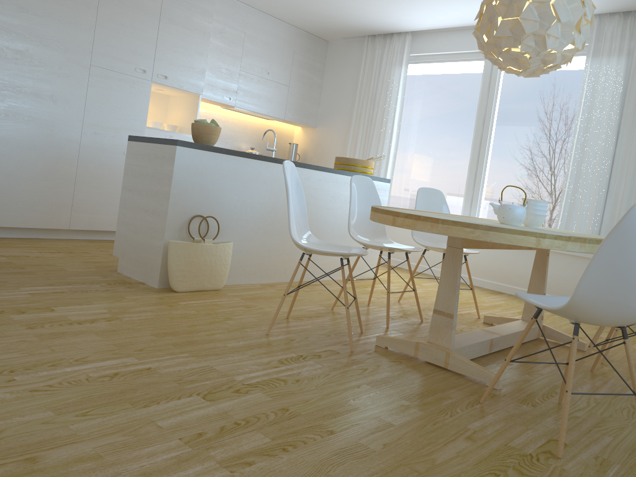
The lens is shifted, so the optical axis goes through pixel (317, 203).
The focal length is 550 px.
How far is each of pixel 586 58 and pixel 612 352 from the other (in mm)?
2864

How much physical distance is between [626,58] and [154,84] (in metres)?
4.33

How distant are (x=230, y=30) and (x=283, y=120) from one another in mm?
1364

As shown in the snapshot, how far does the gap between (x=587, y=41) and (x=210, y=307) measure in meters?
4.26

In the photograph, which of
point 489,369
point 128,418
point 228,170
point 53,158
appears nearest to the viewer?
point 128,418

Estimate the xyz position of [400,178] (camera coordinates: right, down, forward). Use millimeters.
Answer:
(974, -299, 6503)

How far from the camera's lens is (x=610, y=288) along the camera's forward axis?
1.86 meters

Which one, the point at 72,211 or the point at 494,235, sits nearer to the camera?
the point at 494,235

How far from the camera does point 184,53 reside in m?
5.46

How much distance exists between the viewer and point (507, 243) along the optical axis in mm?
2274

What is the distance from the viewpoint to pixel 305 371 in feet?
7.65

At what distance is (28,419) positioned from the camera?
1586mm

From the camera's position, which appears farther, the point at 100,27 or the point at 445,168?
the point at 445,168

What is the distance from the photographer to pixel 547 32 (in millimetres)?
2890

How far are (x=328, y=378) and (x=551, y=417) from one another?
0.91 meters

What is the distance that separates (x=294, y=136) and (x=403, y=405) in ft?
18.9

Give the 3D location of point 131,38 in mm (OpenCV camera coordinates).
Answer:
(-1704, -1512, 5036)

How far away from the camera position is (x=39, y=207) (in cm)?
462

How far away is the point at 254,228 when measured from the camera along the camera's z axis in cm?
402

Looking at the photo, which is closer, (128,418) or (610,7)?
(128,418)

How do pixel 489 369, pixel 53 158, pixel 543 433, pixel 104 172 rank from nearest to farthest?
pixel 543 433
pixel 489 369
pixel 53 158
pixel 104 172

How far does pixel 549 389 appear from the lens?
2.57 metres

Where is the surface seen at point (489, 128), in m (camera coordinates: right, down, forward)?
(1.81, -0.79, 5.78)
